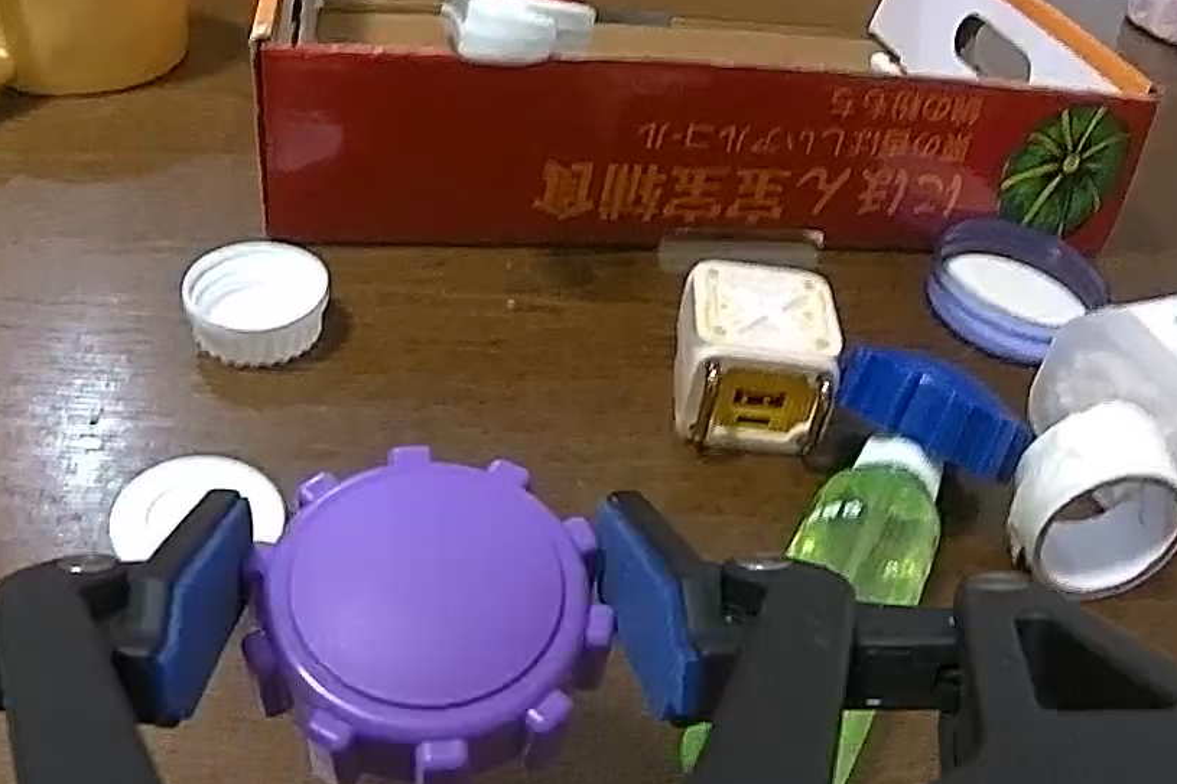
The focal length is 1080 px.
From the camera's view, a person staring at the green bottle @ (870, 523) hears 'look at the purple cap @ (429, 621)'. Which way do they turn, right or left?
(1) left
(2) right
(1) left
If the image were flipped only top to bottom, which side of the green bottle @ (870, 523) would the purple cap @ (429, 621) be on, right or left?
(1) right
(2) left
(2) left
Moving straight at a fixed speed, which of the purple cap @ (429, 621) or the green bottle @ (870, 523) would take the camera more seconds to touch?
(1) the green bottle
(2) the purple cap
(1) the green bottle
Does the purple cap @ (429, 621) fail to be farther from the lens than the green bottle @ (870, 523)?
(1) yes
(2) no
(1) yes
